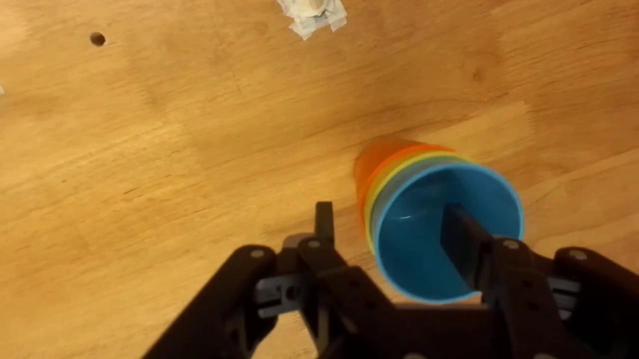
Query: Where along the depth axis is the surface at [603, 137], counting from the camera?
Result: Relative to the camera, the surface at [603, 137] sits at a depth of 0.318m.
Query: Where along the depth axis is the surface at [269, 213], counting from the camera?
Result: Relative to the camera, the surface at [269, 213] sits at a depth of 0.304m.
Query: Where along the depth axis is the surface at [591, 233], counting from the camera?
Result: Relative to the camera, the surface at [591, 233] sits at a depth of 0.343m.
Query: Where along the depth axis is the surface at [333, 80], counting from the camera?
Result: Relative to the camera, the surface at [333, 80] sits at a depth of 0.282m.
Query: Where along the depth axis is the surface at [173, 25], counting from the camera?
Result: Relative to the camera, the surface at [173, 25] sits at a depth of 0.261m.
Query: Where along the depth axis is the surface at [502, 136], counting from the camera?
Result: Relative to the camera, the surface at [502, 136] sits at a depth of 0.309m.
